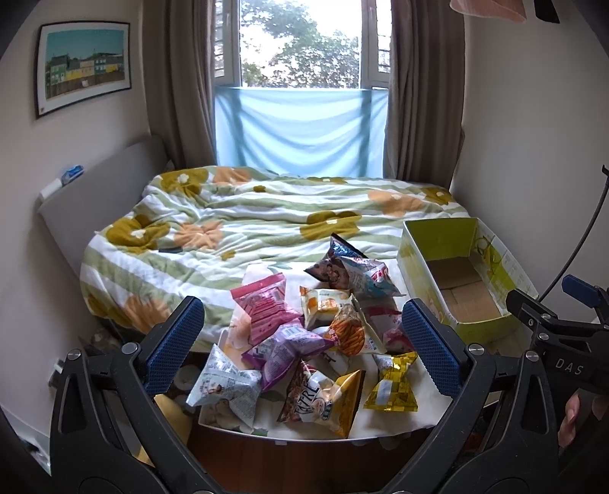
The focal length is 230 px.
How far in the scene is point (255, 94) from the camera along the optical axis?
1438 millimetres

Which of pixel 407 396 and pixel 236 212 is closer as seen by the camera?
pixel 407 396

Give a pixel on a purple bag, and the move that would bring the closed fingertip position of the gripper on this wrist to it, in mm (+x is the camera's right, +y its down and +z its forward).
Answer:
(286, 348), offset (-29, 144, 199)

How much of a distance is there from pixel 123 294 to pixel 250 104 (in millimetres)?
1438

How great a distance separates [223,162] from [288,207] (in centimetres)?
90.1

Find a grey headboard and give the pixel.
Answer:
(99, 190)

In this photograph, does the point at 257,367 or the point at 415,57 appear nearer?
the point at 257,367

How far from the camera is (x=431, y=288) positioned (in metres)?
0.38

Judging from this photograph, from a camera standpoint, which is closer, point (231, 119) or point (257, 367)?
point (257, 367)

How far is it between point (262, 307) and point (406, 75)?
1496 mm

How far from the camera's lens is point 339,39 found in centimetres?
121.1

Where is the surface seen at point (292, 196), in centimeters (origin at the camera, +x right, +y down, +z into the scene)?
(-6.5, -19.4, 125.2)

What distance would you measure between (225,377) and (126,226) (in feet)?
3.13

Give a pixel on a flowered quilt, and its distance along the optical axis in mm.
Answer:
(236, 228), 1066 mm

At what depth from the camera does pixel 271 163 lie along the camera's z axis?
172.3 centimetres

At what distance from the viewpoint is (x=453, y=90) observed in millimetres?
1129

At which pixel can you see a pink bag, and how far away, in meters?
[263,306], 0.422 meters

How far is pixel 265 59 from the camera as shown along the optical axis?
51.35 inches

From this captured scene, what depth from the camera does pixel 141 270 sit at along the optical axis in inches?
30.20

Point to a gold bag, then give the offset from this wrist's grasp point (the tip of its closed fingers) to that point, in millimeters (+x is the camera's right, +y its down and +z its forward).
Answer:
[392,388], offset (138, 210, 158)

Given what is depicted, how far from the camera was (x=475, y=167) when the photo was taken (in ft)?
3.83

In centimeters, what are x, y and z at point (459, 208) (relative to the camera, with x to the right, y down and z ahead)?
(91.0, -13.8, 115.5)
